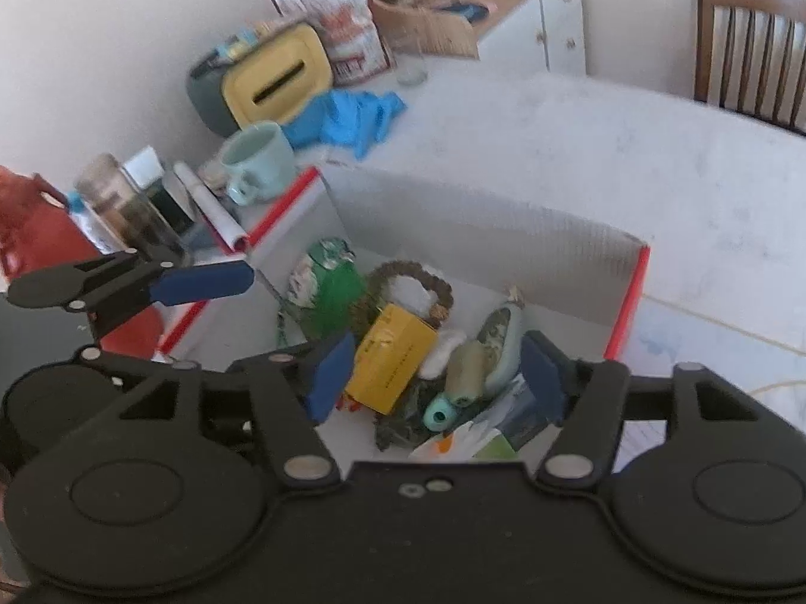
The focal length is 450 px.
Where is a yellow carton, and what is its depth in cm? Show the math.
Position in the image: (397, 341)
Endpoints: (359, 402), (415, 316)
Apparent size = √((415 - 359)² + (402 - 316)²) = 103 px
Real size ≈ 6.9 cm
Distance from the camera = focal length · real size / apparent size = 450 · 6.9 / 103 = 30.1 cm
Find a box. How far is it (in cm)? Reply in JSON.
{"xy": [576, 272], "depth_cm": 29.7}
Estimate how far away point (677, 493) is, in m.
0.047
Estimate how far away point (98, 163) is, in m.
0.366
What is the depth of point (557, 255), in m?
0.296
